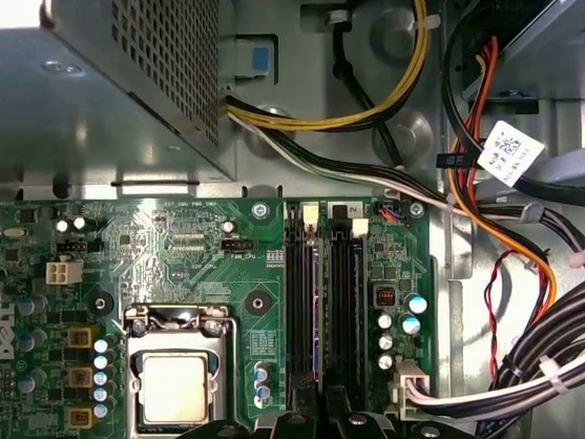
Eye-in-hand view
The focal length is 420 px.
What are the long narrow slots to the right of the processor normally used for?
Holding memory (RAM) modules
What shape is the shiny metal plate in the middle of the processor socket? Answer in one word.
Square
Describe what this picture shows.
The inside of an open desktop computer case, with a green circuit board, a processor in its socket, memory slots, a metal box with a perforated side and bundles of colored cables.
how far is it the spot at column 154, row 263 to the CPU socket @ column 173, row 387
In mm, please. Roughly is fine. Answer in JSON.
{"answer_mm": 57}
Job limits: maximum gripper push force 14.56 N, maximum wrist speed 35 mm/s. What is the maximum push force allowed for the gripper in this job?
14.56 N
